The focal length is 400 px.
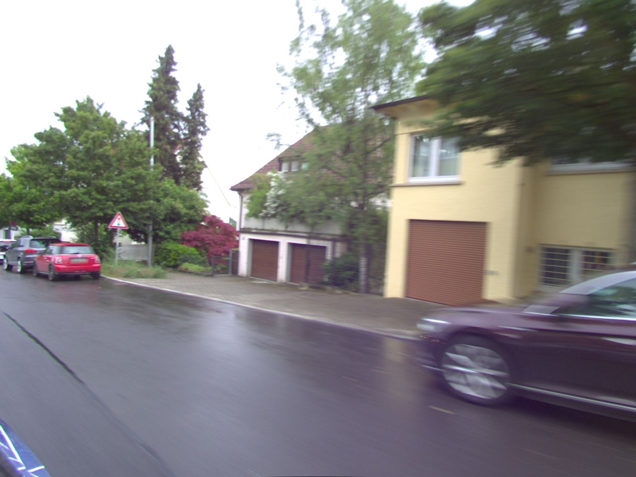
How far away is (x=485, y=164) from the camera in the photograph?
10172 mm

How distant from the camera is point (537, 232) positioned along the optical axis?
10.2m

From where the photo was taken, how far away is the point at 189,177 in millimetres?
26123

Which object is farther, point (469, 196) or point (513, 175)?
point (469, 196)

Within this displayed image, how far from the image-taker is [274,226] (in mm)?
18792

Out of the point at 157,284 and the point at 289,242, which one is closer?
the point at 157,284

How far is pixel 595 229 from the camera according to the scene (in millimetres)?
9295

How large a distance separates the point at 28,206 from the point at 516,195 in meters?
29.7

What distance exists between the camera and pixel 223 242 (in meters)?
25.3

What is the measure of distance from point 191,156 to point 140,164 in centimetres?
637

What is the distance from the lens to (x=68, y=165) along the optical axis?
18.0 metres

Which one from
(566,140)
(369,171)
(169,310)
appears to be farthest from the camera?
(169,310)

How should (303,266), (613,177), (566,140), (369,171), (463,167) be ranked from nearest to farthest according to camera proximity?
1. (566,140)
2. (613,177)
3. (463,167)
4. (369,171)
5. (303,266)

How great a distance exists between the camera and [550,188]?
10.00 m

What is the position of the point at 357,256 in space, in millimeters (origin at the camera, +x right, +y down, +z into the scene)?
(1656, 732, 16555)

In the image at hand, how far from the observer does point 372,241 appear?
1472cm

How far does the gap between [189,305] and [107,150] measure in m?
8.92

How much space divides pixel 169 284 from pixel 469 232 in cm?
1051

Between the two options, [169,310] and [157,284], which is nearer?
[157,284]

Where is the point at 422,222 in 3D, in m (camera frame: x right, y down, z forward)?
(3.03, -0.47, 11.53)

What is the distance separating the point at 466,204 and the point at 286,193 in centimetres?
655

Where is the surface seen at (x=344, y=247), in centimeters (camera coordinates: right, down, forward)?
(109, 37, 1608)

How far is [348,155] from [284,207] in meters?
4.90
